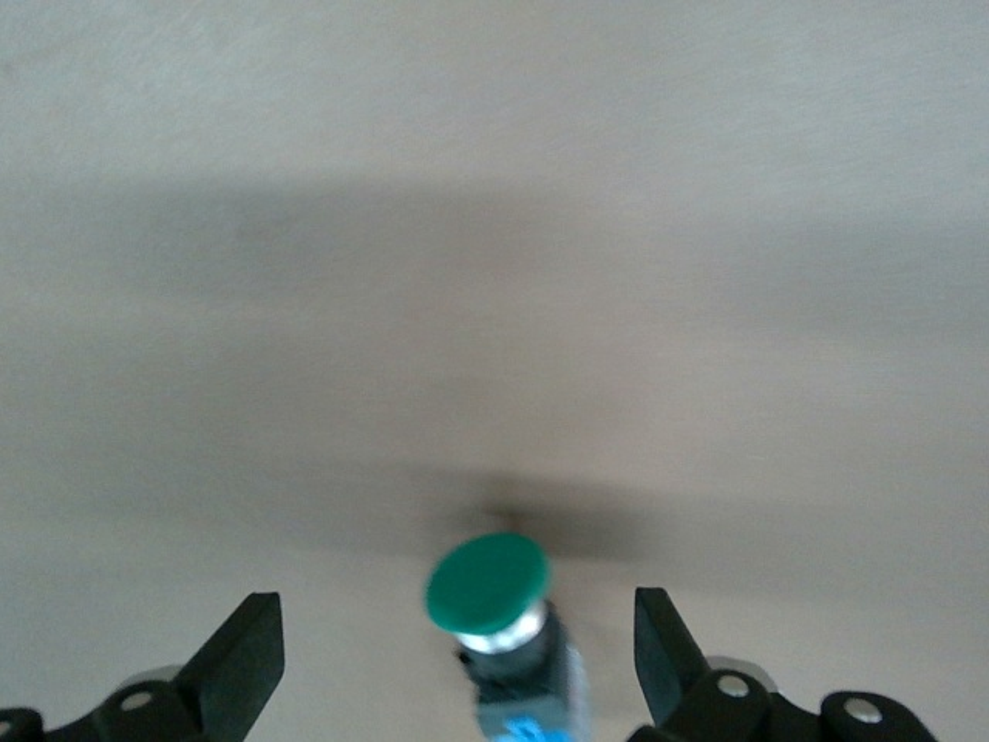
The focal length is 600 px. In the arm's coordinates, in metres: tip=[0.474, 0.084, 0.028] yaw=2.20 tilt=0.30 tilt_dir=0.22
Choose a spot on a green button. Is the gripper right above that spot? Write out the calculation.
Green button: at (486, 583)
Going straight down, the gripper lands at: (471, 567)
Gap right in the image: about 0.005 m
Gap up in the image: about -0.002 m
Image right, in the arm's axes = (cos(yaw), sin(yaw)) = (cos(2.20), sin(2.20)) = (-0.589, 0.808)
Image up, in the arm's axes = (-sin(yaw), cos(yaw)) = (-0.808, -0.589)
Move = gap right * image right + gap up * image up = 0.005 * (-0.589, 0.808) + (-0.002) * (-0.808, -0.589) = (-0.001, 0.005) m
New position = tip + move = (0.474, 0.084) + (-0.001, 0.005) = (0.473, 0.089) m
Distance to move = sqrt((-0.001)^2 + 0.005^2) = 0.005 m
Lined up (within 0.02 m)? 0.005 < 0.02, so yes
